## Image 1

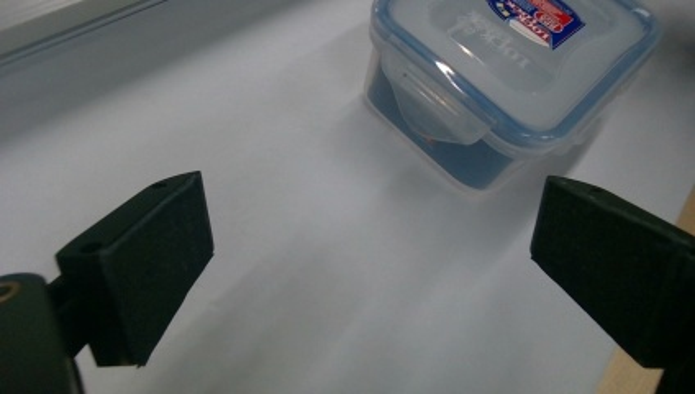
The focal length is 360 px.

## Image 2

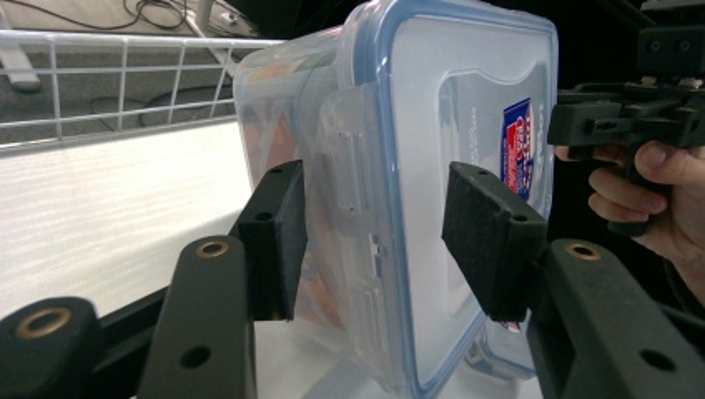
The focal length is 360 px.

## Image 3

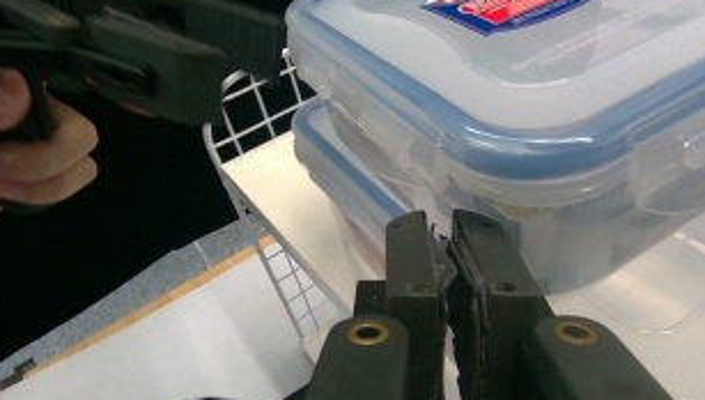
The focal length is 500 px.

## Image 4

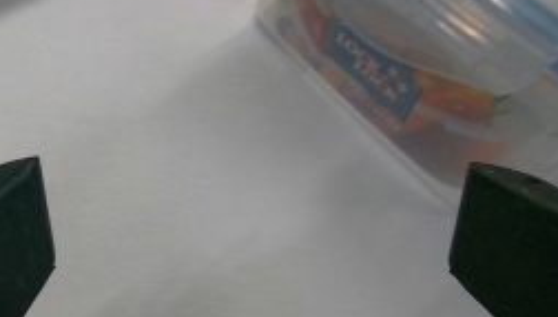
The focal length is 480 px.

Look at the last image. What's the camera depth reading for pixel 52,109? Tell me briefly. It's about 155 millimetres away.
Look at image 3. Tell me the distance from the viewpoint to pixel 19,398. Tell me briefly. 486 millimetres.
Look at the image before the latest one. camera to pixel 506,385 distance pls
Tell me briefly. Roughly 73 millimetres from the viewpoint.
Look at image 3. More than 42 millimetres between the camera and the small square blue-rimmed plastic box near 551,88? yep
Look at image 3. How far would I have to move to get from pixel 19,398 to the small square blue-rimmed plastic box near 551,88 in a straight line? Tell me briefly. Roughly 565 millimetres in a straight line.
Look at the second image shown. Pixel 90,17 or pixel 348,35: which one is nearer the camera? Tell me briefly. Pixel 348,35 is nearer the lens.
